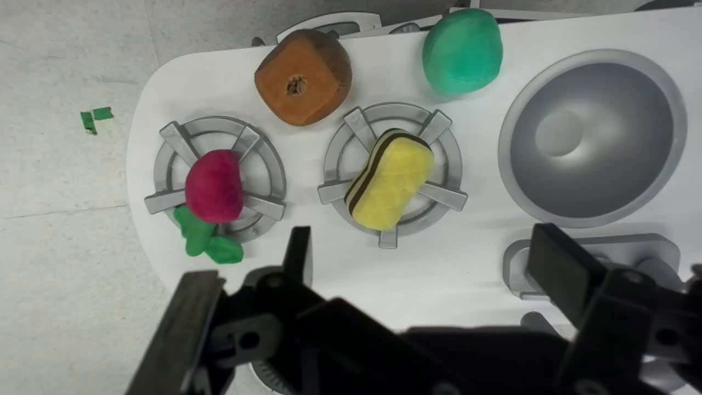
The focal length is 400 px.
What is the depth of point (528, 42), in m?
0.369
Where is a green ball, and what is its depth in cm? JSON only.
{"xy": [463, 52], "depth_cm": 32.1}
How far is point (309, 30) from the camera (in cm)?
33.3
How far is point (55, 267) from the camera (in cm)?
104.5
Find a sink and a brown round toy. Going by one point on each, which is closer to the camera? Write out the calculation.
Sink: at (598, 186), depth: about 39.4 cm
Brown round toy: at (305, 76), depth: about 32.9 cm
Compare the depths: 32.9 < 39.4
Answer: brown round toy
